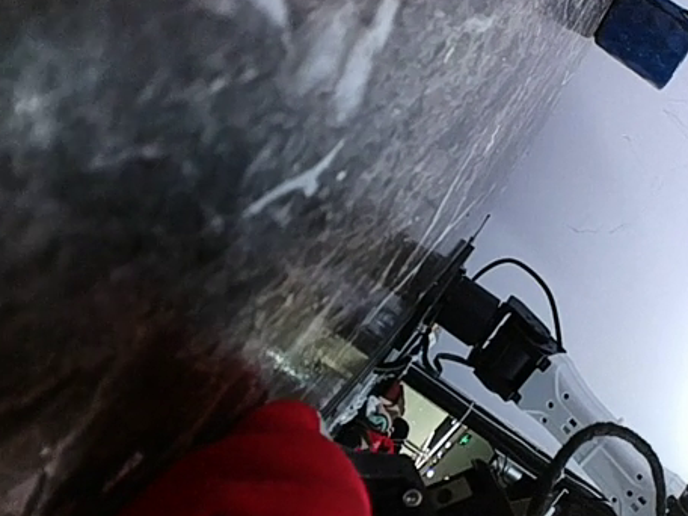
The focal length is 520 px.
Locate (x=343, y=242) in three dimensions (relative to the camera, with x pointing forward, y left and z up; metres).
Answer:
(0.094, 0.000, 0.003)

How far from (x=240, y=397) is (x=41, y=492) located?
0.055 meters

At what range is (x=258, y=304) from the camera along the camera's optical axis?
7.3cm

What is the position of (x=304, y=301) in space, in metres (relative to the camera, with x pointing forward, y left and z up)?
(0.094, 0.007, -0.008)

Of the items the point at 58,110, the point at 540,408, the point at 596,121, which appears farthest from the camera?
the point at 596,121

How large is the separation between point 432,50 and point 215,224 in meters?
0.042

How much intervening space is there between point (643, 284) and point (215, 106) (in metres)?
0.769

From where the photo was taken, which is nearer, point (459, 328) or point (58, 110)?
point (58, 110)

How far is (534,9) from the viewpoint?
0.115 metres

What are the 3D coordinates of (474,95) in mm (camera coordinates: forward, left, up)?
(115, -31, 38)

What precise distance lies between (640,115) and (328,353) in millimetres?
639

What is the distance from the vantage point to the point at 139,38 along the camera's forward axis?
0.025 meters

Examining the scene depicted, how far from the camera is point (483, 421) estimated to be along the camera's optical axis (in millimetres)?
807

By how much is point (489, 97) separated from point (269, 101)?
0.355 feet

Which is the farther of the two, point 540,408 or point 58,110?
point 540,408

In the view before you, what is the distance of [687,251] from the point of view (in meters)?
0.624

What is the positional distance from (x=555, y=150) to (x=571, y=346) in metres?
0.296

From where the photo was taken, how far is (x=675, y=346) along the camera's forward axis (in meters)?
0.663

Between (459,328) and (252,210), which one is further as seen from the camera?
(459,328)

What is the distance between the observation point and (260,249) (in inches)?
2.40

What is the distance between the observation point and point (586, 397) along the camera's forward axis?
17.62 inches

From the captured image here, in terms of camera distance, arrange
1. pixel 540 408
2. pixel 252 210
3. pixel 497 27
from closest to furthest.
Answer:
pixel 252 210 → pixel 497 27 → pixel 540 408

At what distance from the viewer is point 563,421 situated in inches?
17.84
